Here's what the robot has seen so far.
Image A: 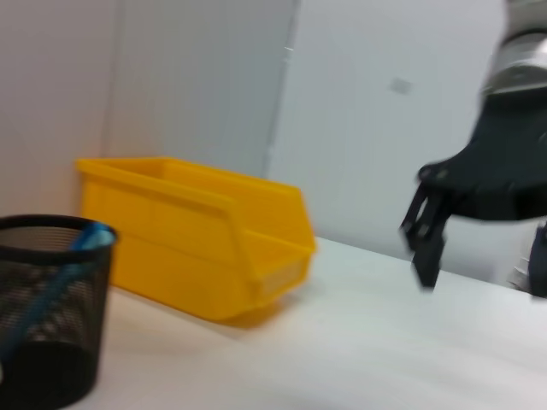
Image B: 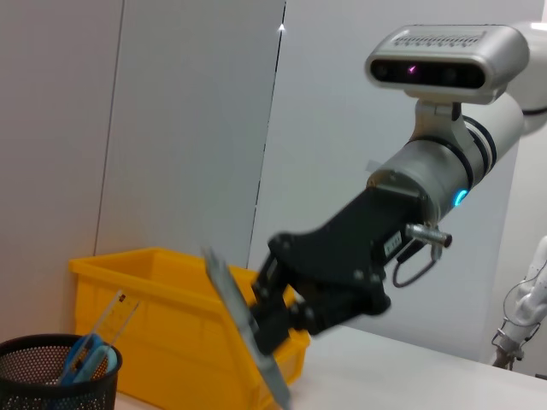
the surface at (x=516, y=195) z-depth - 222.0 cm
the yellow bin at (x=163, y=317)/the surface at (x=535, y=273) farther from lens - the surface at (x=535, y=273)
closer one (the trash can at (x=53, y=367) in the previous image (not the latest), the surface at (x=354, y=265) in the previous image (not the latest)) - the trash can at (x=53, y=367) in the previous image (not the latest)
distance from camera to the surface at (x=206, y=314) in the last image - 45.7 cm
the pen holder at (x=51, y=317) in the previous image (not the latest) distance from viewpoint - 30.6 cm
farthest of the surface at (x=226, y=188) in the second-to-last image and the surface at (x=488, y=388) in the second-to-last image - the surface at (x=226, y=188) in the second-to-last image
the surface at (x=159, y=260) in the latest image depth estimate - 62.9 cm
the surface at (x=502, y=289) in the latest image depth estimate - 226.6 cm
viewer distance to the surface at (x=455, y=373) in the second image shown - 70.6 cm
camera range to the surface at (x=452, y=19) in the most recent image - 79.0 cm
